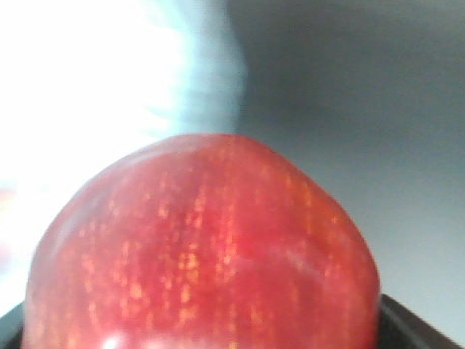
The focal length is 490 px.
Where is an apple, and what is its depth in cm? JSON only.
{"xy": [202, 297], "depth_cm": 8.4}
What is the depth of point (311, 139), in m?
0.370
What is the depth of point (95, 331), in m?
0.080
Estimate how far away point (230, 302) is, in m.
0.083
